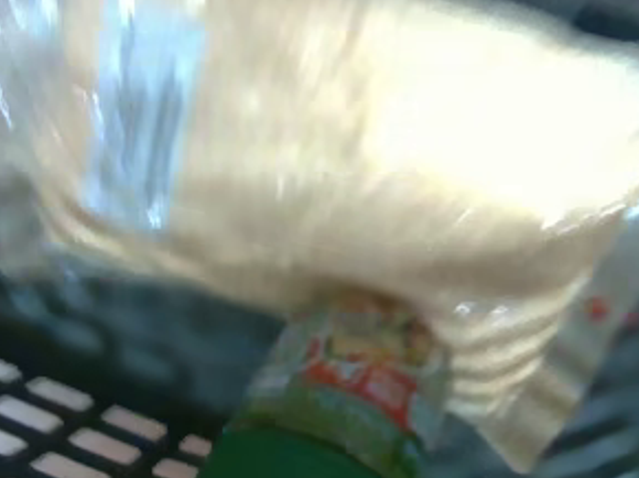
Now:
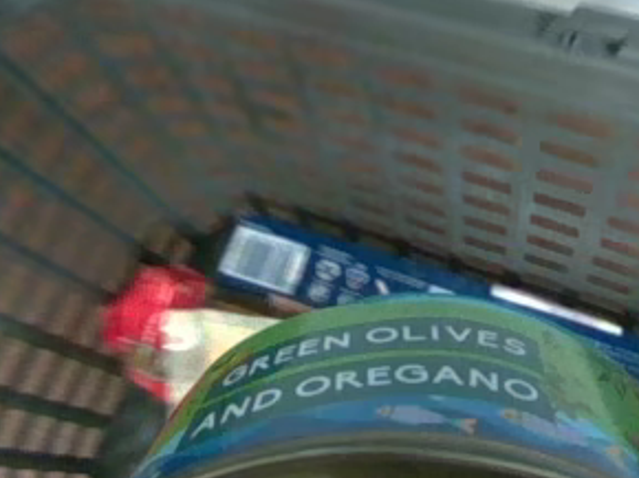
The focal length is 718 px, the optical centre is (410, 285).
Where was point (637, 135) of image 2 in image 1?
out of view
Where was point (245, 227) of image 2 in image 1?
out of view
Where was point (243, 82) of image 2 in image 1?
out of view
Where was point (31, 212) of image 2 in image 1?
out of view
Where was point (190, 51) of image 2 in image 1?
out of view
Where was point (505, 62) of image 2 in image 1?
out of view
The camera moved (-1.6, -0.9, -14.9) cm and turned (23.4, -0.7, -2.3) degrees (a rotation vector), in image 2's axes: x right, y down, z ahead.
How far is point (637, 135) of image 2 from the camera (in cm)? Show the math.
Match in image 1: out of view, so can't triangulate
Depth by eye ~ 26.2 cm
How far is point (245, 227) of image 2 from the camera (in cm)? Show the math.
Match in image 1: out of view, so can't triangulate
Depth by eye ~ 42.3 cm
